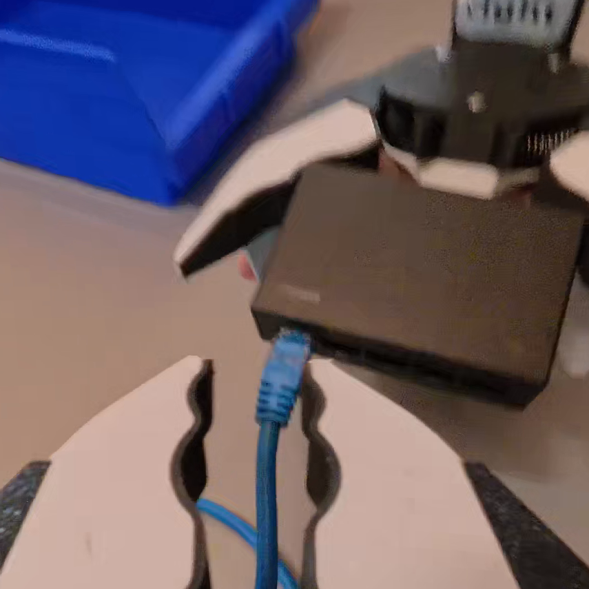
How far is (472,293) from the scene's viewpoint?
153 mm

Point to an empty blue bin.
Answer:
(57,38)

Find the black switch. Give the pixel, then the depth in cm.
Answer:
(422, 266), 16.0 cm

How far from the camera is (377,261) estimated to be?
0.534ft

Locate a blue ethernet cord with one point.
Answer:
(268, 539)

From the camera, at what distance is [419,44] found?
0.466 metres

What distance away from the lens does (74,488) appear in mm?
81

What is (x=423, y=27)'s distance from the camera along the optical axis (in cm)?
48.0

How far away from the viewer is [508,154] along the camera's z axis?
206 mm

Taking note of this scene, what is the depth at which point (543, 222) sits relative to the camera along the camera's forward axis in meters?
0.164
